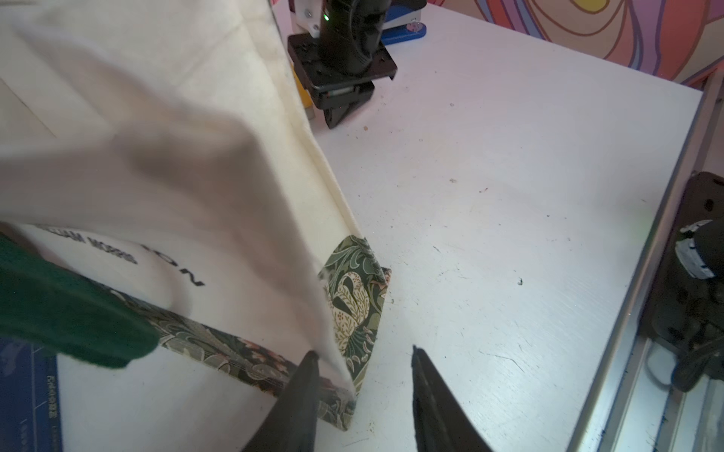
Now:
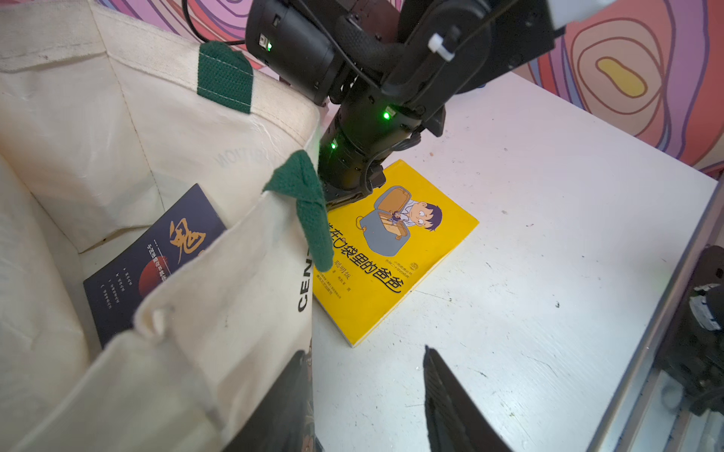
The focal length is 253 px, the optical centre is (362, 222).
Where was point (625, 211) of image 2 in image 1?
[595, 151]
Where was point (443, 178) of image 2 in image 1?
[380, 154]
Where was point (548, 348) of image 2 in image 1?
[511, 339]
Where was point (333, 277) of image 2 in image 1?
hidden
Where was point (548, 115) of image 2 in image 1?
[499, 54]
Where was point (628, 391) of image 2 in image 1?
[609, 373]
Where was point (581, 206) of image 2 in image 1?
[543, 155]
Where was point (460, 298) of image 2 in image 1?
[405, 297]
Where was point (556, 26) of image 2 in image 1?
moved
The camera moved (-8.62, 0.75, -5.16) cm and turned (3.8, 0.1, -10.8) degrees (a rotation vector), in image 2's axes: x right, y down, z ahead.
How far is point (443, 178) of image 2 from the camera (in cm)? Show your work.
Match in image 1: (380, 154)
Lens distortion: small
Corrected for the turn = (380, 154) rotated by (-3.8, -0.1, 10.8) degrees = (390, 176)
Parallax in x = 390 − 443 = -53 px
Pixels from centre = 390 − 362 = 28 px
Depth = (focal length × move right − pixels from centre × move ahead) ÷ parallax = (253 × (-8.62) − 28 × (-5.16)) ÷ (-53) = (-2180.86 − (-144.48)) ÷ (-53) = -2036.38 ÷ (-53) = 38.4 cm
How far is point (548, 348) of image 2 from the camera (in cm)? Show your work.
Match in image 1: (511, 339)
Lens distortion: small
Corrected for the turn = (511, 339) rotated by (-3.8, -0.1, 10.8) degrees = (489, 387)
Parallax in x = 489 − 548 = -59 px
Pixels from centre = 489 − 362 = 127 px
Depth = (focal length × move right − pixels from centre × move ahead) ÷ parallax = (253 × (-8.62) − 127 × (-5.16)) ÷ (-59) = (-2180.86 − (-655.32)) ÷ (-59) = -1525.54 ÷ (-59) = 25.9 cm
